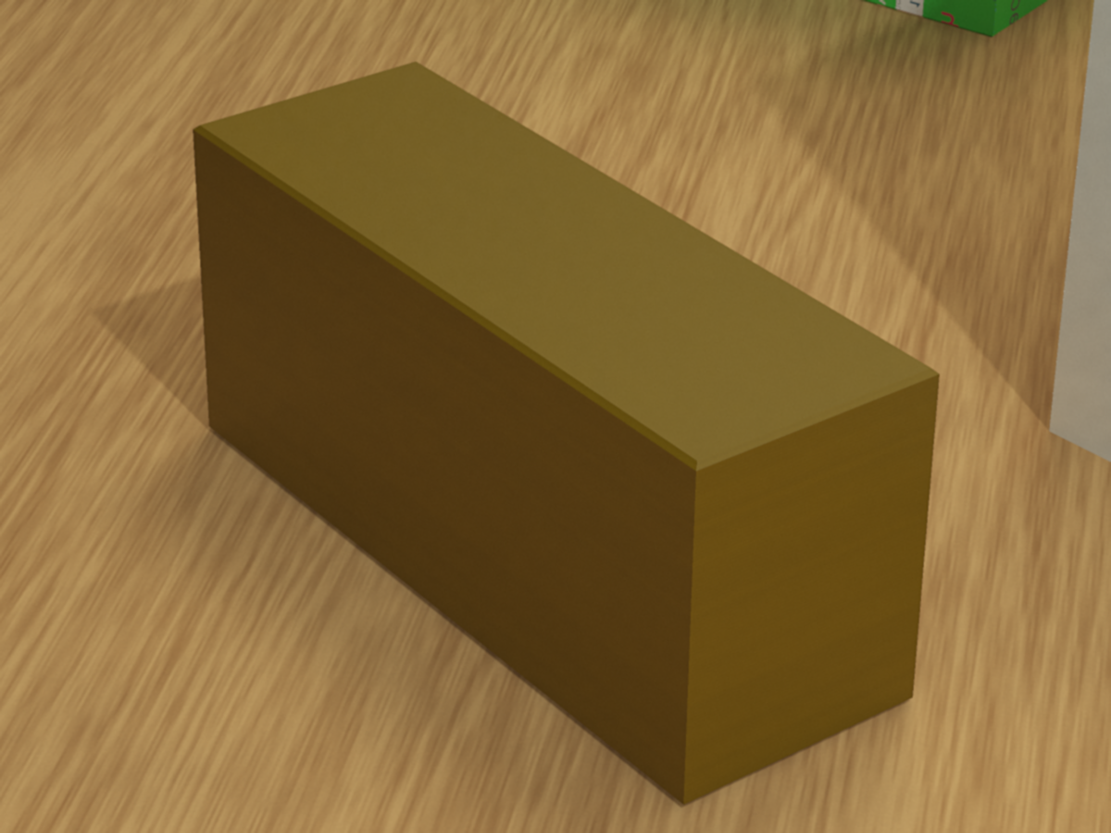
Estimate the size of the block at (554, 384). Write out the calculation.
Physical span ≈ 15.2 cm
Edge pixels: (221, 118), (914, 671)
Span in pixels = sqrt((914 - 221)^2 + (671 - 118)^2) = 887 px
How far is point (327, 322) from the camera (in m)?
0.521
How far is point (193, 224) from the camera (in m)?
0.639
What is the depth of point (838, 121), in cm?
68.3
